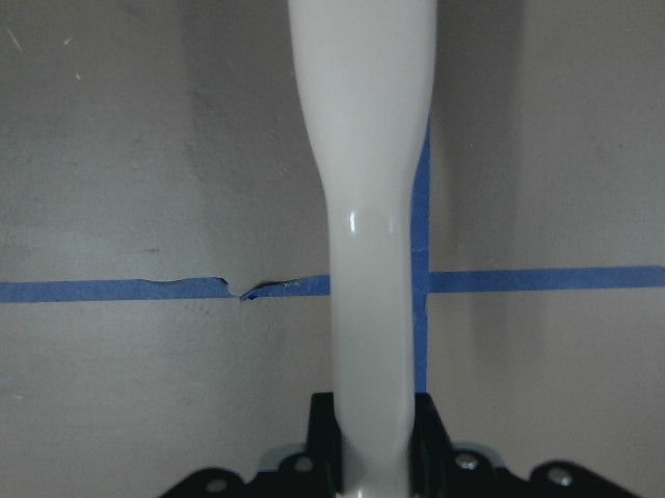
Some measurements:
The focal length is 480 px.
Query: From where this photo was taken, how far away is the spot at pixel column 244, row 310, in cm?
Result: 22.0 centimetres
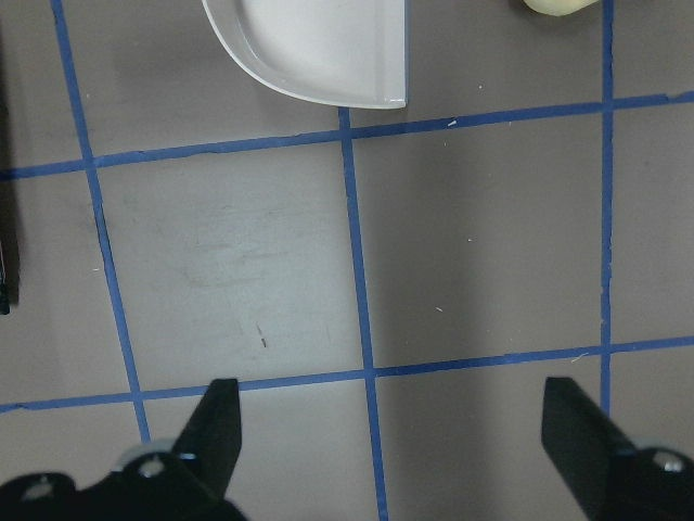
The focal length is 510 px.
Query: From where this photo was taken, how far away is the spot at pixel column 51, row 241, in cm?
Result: 48.2 centimetres
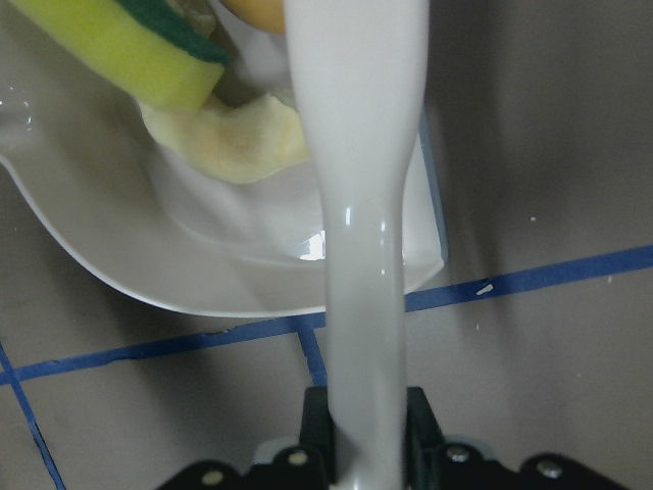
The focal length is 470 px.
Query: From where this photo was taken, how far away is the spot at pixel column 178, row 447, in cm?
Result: 31.2 centimetres
